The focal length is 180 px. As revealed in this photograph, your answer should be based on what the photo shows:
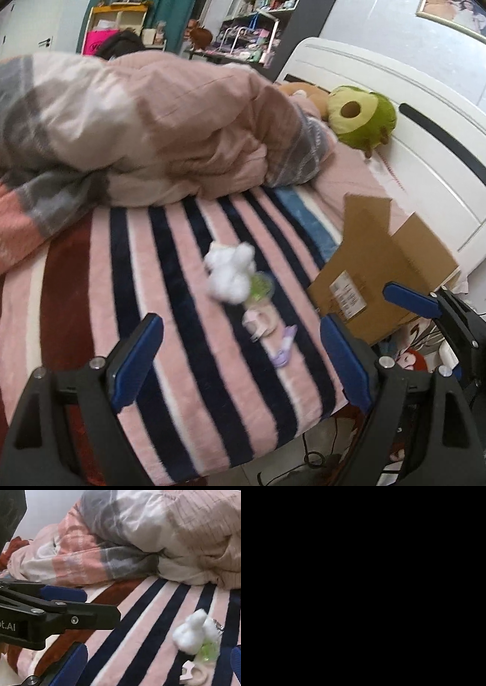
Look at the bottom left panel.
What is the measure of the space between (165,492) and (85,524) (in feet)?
1.016

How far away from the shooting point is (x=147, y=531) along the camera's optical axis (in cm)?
41.9

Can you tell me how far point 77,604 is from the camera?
0.375 ft

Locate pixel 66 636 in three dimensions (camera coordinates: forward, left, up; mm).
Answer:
(358, 120, -102)

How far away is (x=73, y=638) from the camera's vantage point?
13.86 inches

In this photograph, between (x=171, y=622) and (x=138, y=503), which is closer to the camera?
(x=171, y=622)

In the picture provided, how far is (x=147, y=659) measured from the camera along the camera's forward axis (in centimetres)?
28.5

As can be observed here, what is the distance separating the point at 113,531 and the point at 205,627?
0.369 meters

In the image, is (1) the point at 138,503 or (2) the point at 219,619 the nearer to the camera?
(2) the point at 219,619

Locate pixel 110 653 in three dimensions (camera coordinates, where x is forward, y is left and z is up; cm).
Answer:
(30.8, 2.1, -12.0)

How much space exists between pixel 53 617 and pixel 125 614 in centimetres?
30.7

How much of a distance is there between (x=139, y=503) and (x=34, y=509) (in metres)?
2.197

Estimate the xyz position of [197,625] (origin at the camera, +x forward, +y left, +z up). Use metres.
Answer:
(0.248, -0.117, -0.058)

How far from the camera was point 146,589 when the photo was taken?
46.0 centimetres

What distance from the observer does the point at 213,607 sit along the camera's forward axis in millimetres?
353

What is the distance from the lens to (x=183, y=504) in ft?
1.201

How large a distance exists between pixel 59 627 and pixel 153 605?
325mm

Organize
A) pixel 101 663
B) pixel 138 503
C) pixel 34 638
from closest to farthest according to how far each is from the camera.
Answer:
pixel 34 638, pixel 101 663, pixel 138 503

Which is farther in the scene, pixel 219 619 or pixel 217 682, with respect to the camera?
pixel 219 619

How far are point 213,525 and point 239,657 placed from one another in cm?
33.9

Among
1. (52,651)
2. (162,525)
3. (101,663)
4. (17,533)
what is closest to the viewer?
(101,663)

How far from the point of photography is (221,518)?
1.063 ft

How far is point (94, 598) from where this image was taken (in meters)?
0.453
